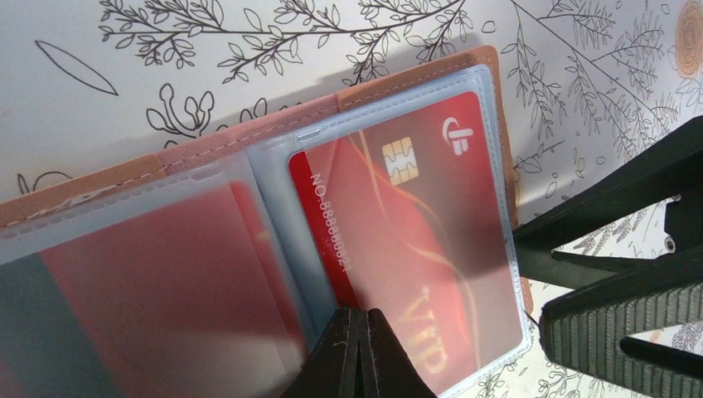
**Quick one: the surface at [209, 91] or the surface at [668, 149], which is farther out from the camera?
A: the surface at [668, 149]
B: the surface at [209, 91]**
A

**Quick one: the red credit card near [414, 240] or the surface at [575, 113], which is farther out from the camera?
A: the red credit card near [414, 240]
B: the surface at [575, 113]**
B

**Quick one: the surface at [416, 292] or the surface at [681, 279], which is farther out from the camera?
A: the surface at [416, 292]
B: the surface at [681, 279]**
A

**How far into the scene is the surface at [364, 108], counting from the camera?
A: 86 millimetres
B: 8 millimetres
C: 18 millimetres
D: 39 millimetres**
A

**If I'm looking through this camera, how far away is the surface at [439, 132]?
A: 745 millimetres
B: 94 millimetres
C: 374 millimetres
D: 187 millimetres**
B

